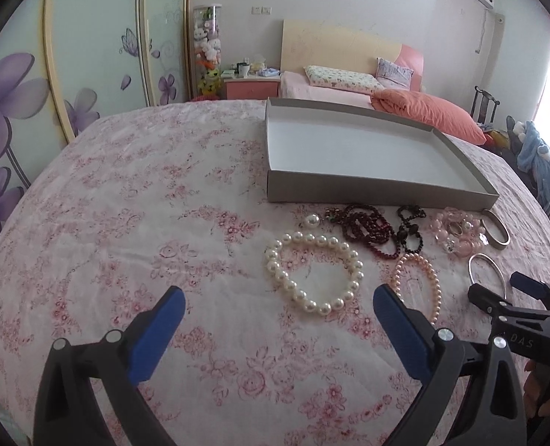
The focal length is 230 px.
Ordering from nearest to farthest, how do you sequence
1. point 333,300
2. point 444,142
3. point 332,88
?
point 333,300, point 444,142, point 332,88

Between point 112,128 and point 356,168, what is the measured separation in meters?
0.44

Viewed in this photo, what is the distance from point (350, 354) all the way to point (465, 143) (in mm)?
606

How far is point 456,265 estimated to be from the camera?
16.5 cm

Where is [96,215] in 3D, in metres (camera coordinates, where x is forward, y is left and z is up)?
(0.184, 0.186, 0.009)

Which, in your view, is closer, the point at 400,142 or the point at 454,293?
the point at 454,293

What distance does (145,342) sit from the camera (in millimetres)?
65

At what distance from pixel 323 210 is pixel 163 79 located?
1750 millimetres

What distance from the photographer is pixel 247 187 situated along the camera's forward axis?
0.714 ft

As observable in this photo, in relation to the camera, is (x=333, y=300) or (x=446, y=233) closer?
(x=333, y=300)

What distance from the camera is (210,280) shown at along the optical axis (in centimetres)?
15.1

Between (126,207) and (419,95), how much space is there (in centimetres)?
155.3

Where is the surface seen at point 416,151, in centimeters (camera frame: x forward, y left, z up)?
(30.6, -23.0, 11.7)

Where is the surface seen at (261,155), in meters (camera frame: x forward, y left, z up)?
(0.258, 0.016, 0.079)

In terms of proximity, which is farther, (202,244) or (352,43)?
(352,43)

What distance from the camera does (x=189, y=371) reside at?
0.352 ft

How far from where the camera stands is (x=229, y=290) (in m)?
0.15

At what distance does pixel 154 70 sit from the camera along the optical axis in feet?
3.68

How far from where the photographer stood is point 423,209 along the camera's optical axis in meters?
0.21

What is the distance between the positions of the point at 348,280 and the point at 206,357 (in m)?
0.11

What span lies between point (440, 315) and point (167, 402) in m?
0.20

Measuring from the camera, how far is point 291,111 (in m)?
0.33

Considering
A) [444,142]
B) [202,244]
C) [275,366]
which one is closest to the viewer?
[275,366]
